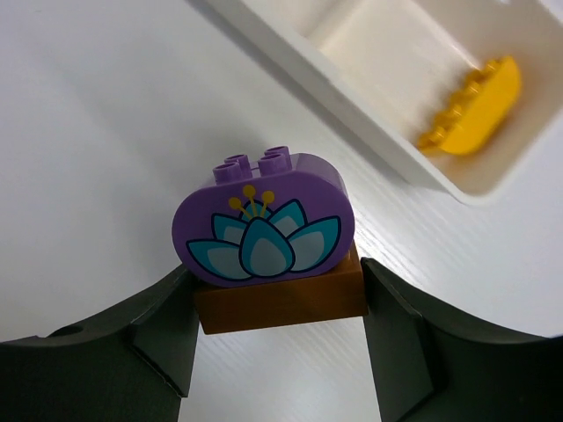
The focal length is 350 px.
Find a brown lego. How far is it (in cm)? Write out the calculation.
Location: (332, 294)
Endpoints: (202, 322), (362, 278)
Apparent size = √((362 − 202)² + (322 − 278)²) = 166 px
True size ≈ 6.2 cm
Distance = focal length × true size ÷ apparent size = 350 × 6.2 ÷ 166 = 13.1 cm
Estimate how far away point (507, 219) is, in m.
0.23
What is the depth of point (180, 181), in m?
0.22
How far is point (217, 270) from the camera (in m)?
0.12
